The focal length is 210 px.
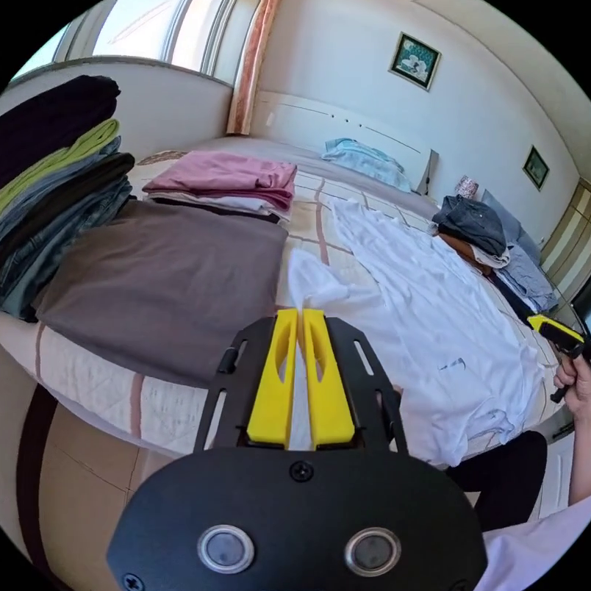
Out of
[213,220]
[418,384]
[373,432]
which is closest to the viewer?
[373,432]

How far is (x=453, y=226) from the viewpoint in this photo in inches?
26.46

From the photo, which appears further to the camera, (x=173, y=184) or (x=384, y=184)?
(x=384, y=184)

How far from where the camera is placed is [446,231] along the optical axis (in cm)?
70.1

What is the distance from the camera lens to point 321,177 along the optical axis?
901 mm

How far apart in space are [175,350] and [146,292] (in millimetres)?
79

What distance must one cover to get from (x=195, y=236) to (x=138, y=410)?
23.8 centimetres

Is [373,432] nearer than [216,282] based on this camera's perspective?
Yes

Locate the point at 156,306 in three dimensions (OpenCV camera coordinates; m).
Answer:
(-0.140, 0.008, 0.180)

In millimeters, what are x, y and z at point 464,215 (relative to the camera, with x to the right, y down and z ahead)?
(690, -344, 643)

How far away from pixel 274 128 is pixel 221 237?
2081 mm

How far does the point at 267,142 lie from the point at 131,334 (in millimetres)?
2008

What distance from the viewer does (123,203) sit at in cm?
30.2

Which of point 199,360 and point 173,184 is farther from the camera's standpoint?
point 173,184

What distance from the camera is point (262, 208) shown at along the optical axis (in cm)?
36.1

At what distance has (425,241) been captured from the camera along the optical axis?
63.3 cm

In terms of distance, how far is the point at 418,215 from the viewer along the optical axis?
3.184 feet

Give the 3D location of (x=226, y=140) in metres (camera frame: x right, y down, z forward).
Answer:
(-0.537, -1.235, 1.325)

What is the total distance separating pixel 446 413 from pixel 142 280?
1.364ft

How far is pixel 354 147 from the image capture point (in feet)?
4.975

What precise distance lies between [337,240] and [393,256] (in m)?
0.141

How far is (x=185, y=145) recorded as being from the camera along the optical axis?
1045 millimetres

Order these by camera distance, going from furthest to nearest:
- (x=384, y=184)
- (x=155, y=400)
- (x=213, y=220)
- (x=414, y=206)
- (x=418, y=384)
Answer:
(x=384, y=184)
(x=414, y=206)
(x=213, y=220)
(x=418, y=384)
(x=155, y=400)
